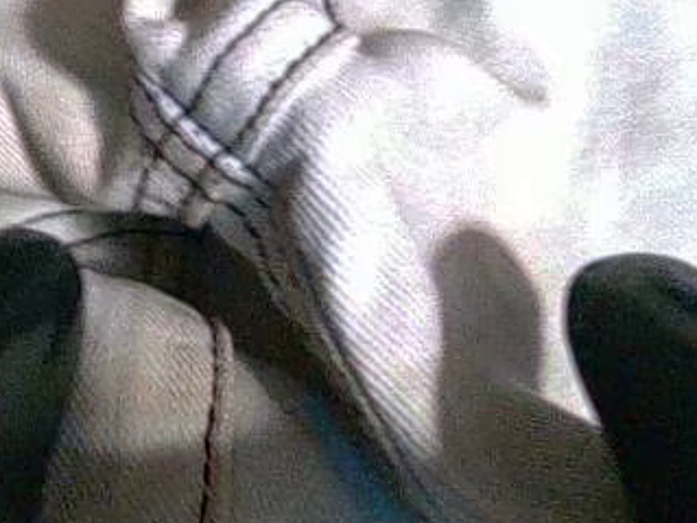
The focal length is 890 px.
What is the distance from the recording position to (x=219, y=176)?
10.9cm

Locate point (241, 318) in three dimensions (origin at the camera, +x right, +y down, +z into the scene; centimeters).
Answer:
(-1.5, 0.8, 12.6)

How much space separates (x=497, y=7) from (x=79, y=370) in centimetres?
7.7

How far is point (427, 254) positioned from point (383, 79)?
0.071 ft

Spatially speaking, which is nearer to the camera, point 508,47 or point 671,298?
point 671,298

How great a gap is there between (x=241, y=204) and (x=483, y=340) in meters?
0.034

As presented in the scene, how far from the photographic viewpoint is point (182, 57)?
0.104 m

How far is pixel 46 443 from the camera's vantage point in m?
0.093

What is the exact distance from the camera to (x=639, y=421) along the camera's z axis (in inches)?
3.69

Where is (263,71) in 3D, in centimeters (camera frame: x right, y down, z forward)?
(-1.0, -2.2, 10.2)

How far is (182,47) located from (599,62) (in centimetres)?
6.3

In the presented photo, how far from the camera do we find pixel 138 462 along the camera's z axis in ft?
0.333

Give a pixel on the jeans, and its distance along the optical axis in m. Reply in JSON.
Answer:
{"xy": [252, 49], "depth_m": 0.102}

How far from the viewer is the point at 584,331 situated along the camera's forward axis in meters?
0.103

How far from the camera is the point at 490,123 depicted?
0.119 metres

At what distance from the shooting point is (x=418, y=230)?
0.359ft

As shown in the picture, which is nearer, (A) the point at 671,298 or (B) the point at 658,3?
(A) the point at 671,298
